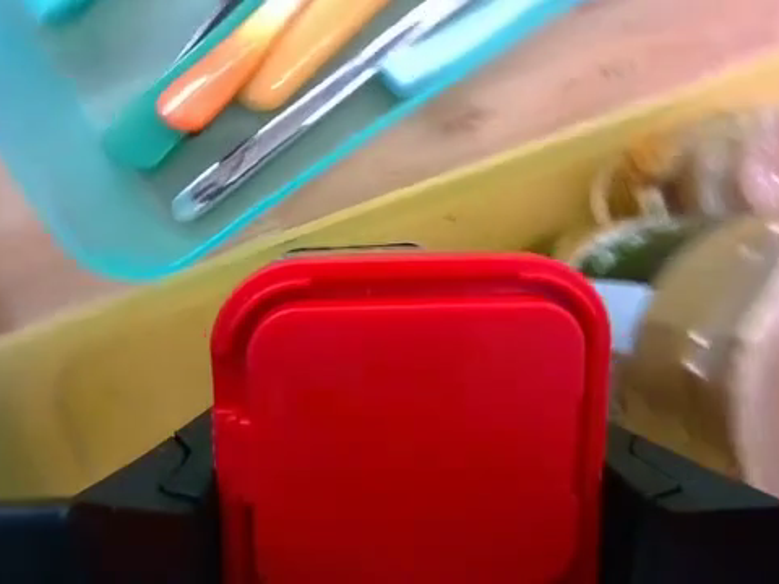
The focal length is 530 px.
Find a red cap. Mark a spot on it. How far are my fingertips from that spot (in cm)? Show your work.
Where the fingertips would meet: pixel (389, 388), depth ≈ 11.0 cm
Red cap: pixel (409, 412), depth ≈ 6.1 cm
Forward = object depth − fingertip depth = 6.1 − 11.0 = -4.9 cm
Right of the fingertips ≈ -0.2 cm
Down from the fingertips ≈ -0.6 cm
Total distance = √(forward² + right² + down²) = √((-4.9)² + (-0.2)² + (-0.6)²) = 4.9 cm
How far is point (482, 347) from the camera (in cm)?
6.0
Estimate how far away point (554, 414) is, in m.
0.06
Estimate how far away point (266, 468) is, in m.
0.06
